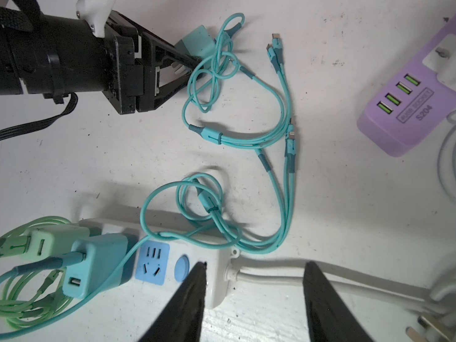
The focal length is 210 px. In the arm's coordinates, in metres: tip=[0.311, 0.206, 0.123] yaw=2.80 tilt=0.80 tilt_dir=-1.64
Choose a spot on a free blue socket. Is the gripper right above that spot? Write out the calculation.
Free blue socket: pixel (152, 261)
Going straight down, the gripper lands at: (285, 244)
Error right in the image ≈ -0.124 m
Error up in the image ≈ -0.013 m
Image right, in the arm's axes = (cos(yaw), sin(yaw)) = (cos(2.80), sin(2.80)) = (-0.942, 0.335)
Image up, in the arm's axes = (-sin(yaw), cos(yaw)) = (-0.335, -0.942)
Move = error right × image right + error up × image up = -0.124 × (-0.942, 0.335) + (-0.013) × (-0.335, -0.942) = (0.121, -0.029) m
New position = tip + move = (0.311, 0.206) + (0.121, -0.029) = (0.432, 0.177) m
Distance to move = √(0.121² + (-0.029)²) = 0.124 m
Lined up (within 0.02 m)? 0.124 ≥ 0.02, so no
